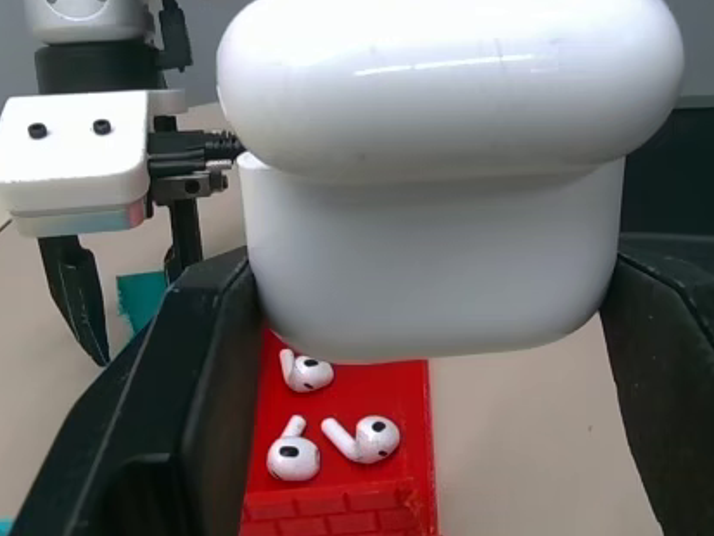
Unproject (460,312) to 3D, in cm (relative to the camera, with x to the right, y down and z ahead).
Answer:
(1.3, 0.6, 8.8)

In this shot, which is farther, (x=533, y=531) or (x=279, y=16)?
(x=533, y=531)

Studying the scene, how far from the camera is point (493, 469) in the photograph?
0.222m

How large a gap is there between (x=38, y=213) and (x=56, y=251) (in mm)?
47

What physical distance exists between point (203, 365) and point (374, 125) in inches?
1.16

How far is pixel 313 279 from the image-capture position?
8.6 cm

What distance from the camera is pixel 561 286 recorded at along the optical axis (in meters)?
0.086

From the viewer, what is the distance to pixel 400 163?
0.236 ft

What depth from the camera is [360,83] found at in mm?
67

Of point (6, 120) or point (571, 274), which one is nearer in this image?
point (571, 274)

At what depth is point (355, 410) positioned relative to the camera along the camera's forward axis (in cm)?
25.4

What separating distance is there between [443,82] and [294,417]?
0.198 meters

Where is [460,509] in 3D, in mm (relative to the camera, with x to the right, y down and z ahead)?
(32, 74, 212)

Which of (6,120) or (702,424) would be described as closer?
(702,424)

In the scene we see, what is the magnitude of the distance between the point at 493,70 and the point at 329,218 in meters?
0.027

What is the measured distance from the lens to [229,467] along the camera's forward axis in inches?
2.93

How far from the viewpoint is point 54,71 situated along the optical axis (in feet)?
0.868

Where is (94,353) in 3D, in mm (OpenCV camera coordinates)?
(-111, 36, 291)

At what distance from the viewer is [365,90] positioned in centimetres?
6.7

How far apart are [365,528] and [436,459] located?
4.8 centimetres
